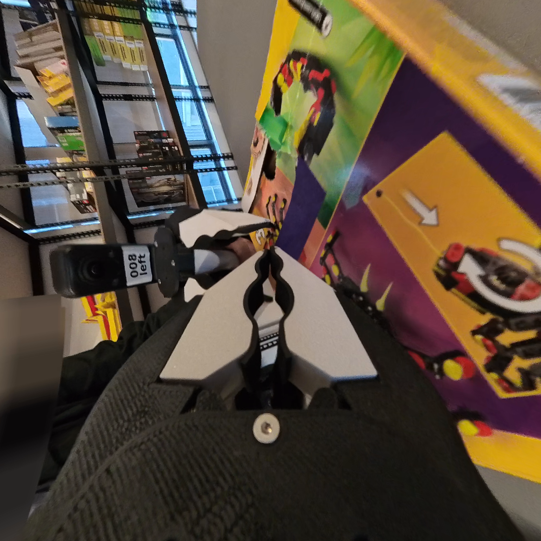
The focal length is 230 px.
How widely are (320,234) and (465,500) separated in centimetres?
8.5

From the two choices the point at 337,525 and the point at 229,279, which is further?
the point at 229,279

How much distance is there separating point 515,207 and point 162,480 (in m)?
0.084

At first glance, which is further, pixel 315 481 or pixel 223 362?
pixel 223 362

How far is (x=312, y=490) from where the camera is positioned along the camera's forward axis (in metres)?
0.042

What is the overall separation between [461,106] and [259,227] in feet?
0.382

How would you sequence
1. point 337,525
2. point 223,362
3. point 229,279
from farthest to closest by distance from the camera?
1. point 229,279
2. point 223,362
3. point 337,525

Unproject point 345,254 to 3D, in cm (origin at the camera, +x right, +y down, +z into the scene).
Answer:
(3.0, -0.6, 8.9)

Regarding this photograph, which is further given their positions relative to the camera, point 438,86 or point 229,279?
point 229,279

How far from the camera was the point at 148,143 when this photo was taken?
163.4 centimetres

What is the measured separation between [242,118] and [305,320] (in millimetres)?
252

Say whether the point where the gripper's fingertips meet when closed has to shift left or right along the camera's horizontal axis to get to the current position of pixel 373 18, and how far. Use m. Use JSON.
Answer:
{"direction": "right", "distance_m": 0.028}

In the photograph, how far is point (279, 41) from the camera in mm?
90

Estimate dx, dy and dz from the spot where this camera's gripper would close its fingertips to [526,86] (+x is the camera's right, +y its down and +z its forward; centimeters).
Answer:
(6.2, -3.0, -10.0)

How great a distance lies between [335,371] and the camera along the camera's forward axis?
0.216 feet

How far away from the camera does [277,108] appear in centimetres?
10.5

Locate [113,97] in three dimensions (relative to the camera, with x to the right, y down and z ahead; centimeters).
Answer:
(-143.1, -157.9, 206.7)

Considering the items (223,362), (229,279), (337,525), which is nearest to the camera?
(337,525)

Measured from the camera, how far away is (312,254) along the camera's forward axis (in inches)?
4.41

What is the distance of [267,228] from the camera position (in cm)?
15.8

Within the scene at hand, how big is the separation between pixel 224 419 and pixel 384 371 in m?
0.046

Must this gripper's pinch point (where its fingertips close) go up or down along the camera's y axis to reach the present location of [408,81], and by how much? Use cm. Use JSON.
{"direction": "up", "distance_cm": 3.2}

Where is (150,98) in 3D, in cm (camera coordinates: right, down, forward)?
(-115.9, -166.6, 219.4)

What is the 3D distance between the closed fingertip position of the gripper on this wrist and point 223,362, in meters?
0.095

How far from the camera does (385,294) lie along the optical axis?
3.00 inches

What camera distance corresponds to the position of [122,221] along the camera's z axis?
5.701ft
